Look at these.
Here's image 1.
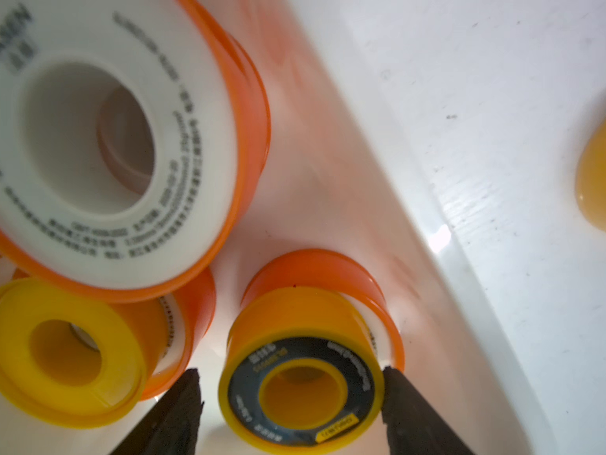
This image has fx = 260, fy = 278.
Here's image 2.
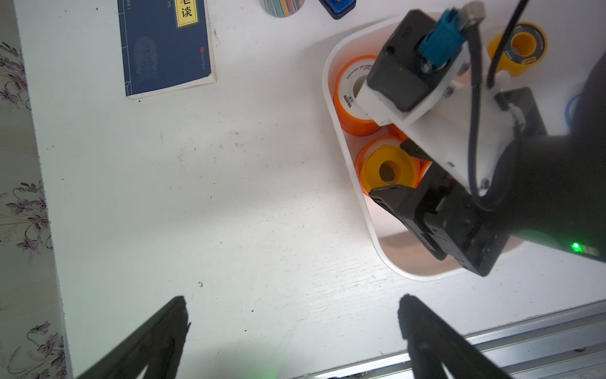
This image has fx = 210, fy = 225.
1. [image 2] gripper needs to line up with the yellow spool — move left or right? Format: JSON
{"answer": "right"}
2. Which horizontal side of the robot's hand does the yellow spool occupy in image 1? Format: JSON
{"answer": "left"}
